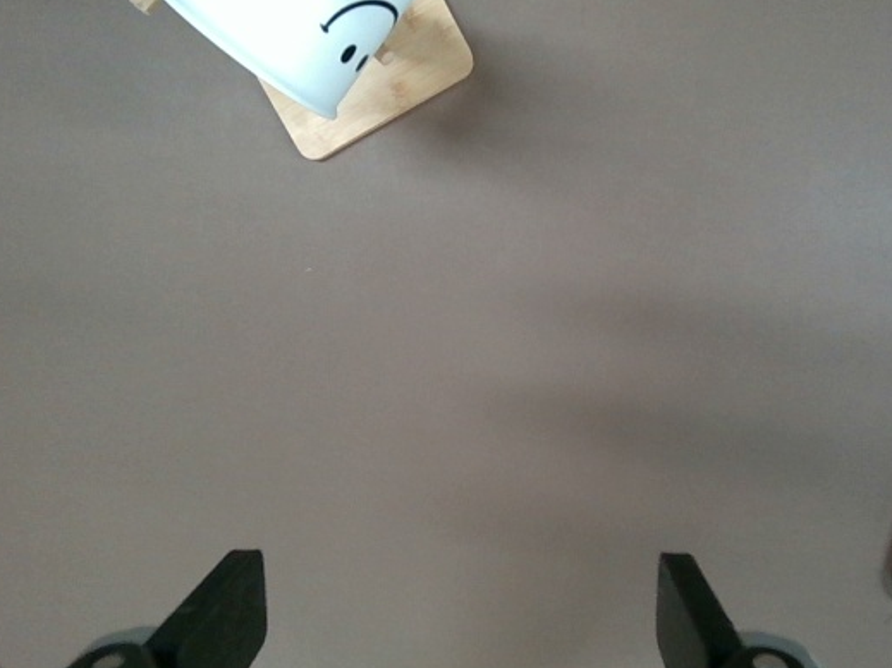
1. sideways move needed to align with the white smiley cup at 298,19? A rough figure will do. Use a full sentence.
For the fingers to line up with the white smiley cup at 298,19, the hand should shift 3 in to the left.
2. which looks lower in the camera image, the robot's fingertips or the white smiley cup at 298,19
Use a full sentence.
In the camera image, the robot's fingertips appear lower than the white smiley cup at 298,19.
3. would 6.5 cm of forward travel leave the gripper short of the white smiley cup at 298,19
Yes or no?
Yes
